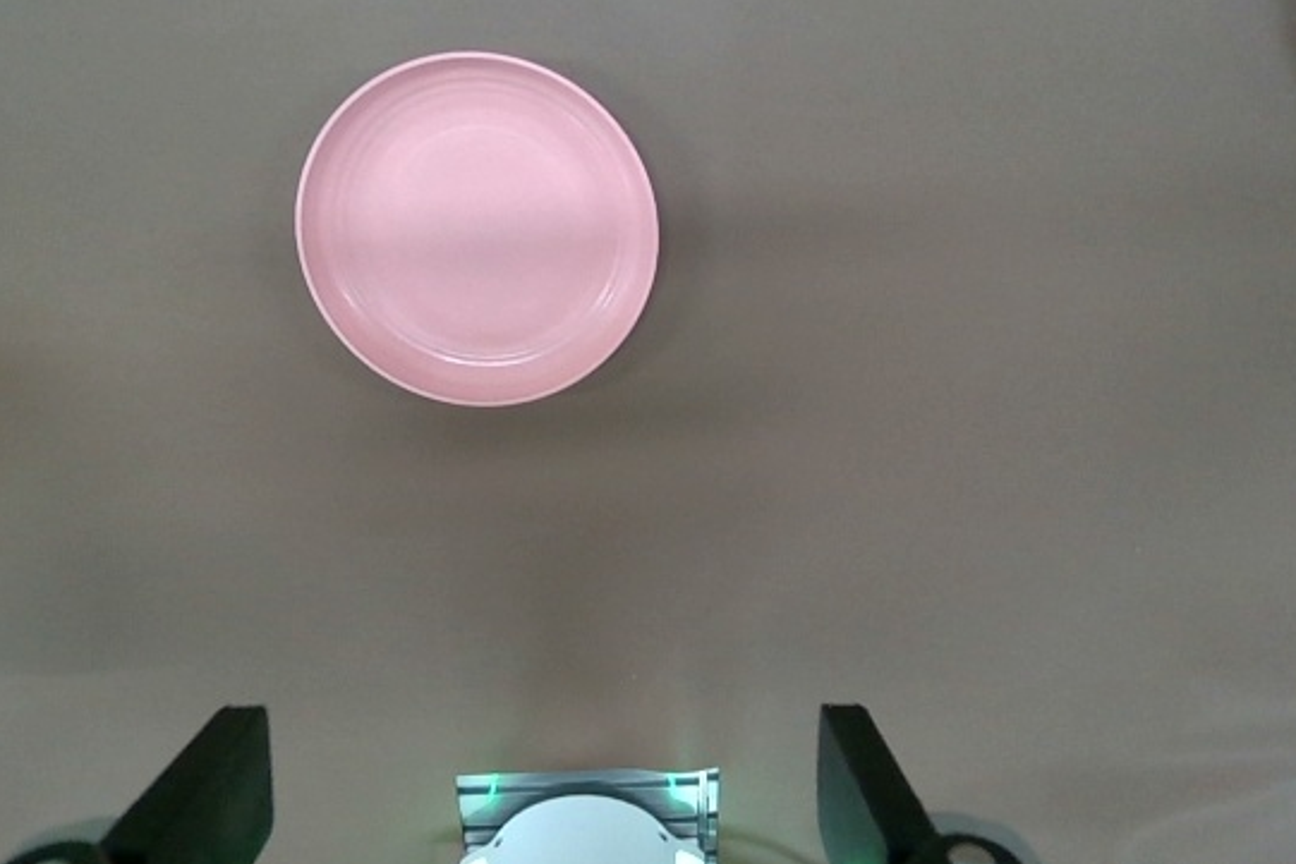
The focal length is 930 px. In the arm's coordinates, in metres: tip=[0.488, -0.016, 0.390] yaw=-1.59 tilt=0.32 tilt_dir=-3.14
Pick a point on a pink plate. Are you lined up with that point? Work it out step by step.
Pink plate: pixel (473, 207)
Where the gripper would land: (579, 209)
Gap right in the image ≈ -0.060 m
Gap up in the image ≈ 0.002 m
Image right, in the arm's axes = (cos(yaw), sin(yaw)) = (cos(-1.59), sin(-1.59)) = (-0.019, -1.000)
Image up, in the arm's axes = (-sin(yaw), cos(yaw)) = (1.000, -0.019)
Move = gap right × image right + gap up × image up = -0.060 × (-0.019, -1.000) + 0.002 × (1.000, -0.019) = (0.003, 0.060) m
Goal = tip + move = (0.488, -0.016) + (0.003, 0.060) = (0.491, 0.044) m
Length of the move = √(0.003² + 0.060²) = 0.060 m
Lined up (within 0.02 m)? 0.060 ≥ 0.02, so no
